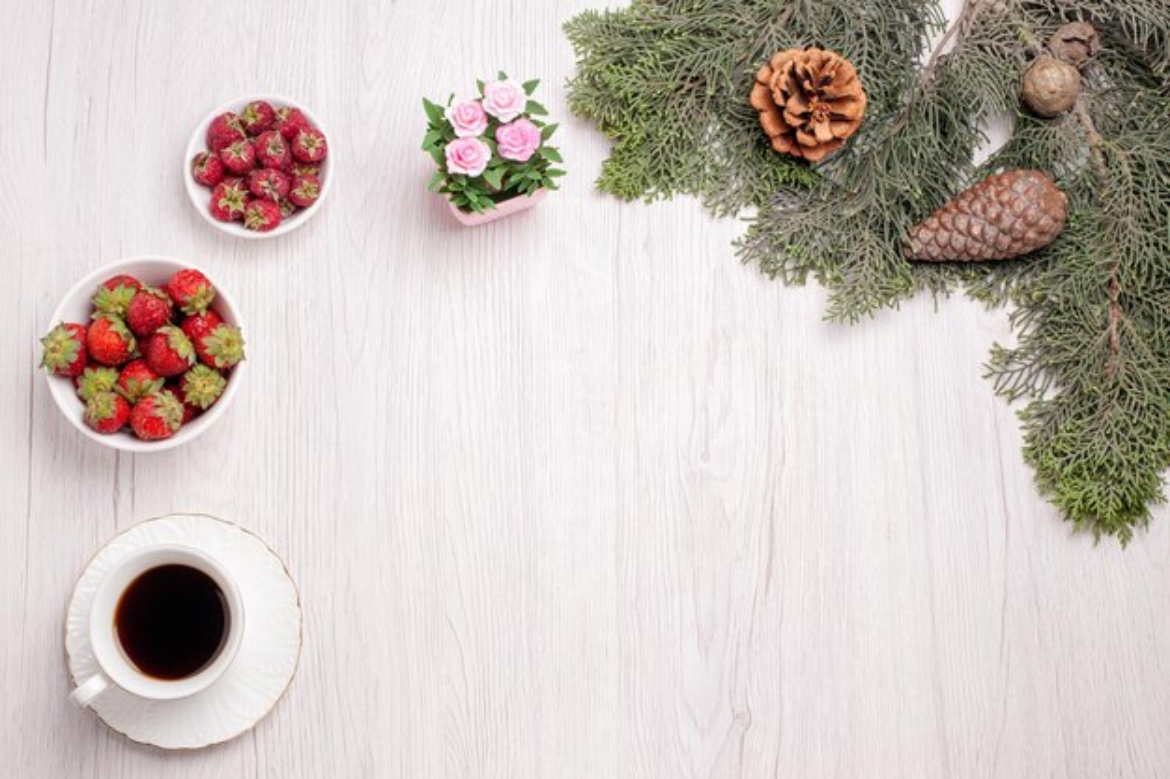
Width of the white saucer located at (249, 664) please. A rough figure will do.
6 in.
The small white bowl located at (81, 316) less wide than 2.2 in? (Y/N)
N.
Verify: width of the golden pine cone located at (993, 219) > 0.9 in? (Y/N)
Y.
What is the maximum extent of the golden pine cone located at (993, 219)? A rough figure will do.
4 in.
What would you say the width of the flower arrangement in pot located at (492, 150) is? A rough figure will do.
3 in.
